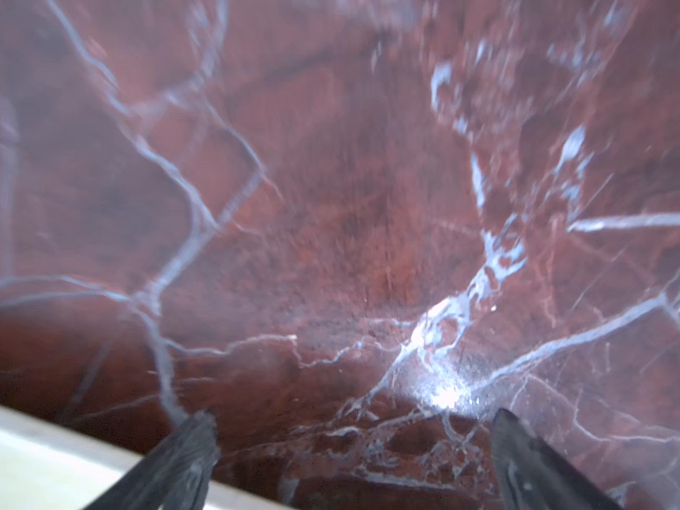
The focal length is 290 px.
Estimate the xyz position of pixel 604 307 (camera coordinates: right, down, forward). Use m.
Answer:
(0.126, 0.023, 0.132)

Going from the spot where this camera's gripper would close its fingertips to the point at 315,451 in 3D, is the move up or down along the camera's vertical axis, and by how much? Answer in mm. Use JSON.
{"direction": "down", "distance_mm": 39}

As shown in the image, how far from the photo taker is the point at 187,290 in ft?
0.422

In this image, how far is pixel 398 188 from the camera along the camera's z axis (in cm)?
12.2

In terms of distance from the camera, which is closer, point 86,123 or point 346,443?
point 86,123

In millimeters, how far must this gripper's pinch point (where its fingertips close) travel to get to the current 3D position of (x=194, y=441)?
47

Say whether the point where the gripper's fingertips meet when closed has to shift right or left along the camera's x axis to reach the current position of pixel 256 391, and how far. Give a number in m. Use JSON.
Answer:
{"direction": "left", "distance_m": 0.044}

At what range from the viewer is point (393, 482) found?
14.5 cm

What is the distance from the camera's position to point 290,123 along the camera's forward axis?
11.8 centimetres

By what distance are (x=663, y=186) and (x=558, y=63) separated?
0.072m

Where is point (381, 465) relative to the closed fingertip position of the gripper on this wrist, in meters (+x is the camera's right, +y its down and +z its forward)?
(0.017, 0.048, 0.049)

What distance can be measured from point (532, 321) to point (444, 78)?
11.0cm

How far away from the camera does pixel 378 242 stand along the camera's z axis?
0.126 m

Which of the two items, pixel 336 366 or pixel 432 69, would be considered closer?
pixel 432 69

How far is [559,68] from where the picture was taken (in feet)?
0.378

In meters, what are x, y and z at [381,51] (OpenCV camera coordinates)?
(0.017, -0.075, 0.114)

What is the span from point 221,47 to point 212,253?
0.249 feet

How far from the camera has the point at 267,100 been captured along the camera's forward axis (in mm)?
116

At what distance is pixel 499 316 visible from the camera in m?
0.132

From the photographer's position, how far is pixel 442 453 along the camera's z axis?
0.143 meters

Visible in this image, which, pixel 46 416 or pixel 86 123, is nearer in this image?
pixel 86 123

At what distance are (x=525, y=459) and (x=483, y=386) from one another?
0.068 meters

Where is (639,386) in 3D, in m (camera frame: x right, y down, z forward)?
(0.152, 0.062, 0.139)

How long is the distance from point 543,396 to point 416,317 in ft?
0.253

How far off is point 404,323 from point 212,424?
0.274 ft
